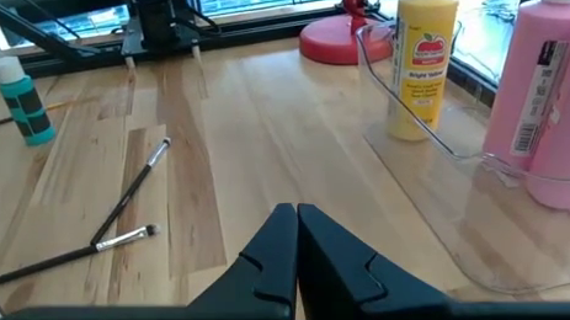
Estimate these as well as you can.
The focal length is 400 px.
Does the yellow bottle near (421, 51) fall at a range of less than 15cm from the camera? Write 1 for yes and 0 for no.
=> 0
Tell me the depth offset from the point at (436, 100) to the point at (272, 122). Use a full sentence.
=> How much farther the point at (272, 122) is than the point at (436, 100) from the camera: 7.5cm.
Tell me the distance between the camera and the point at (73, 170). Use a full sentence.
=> The z-distance from the camera to the point at (73, 170) is 40.6cm.
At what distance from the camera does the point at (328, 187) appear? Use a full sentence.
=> From the lens, the point at (328, 187) is about 36.4cm away.
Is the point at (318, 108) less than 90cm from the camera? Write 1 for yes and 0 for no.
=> 1
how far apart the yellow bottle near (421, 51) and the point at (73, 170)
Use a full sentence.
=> The 3D distance between the yellow bottle near (421, 51) and the point at (73, 170) comes to 36.2cm.
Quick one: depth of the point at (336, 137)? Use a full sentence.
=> The range from the camera to the point at (336, 137) is 42.8cm.
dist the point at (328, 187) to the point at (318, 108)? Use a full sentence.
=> Measured point to point, the point at (328, 187) and the point at (318, 108) are 14.4cm apart.
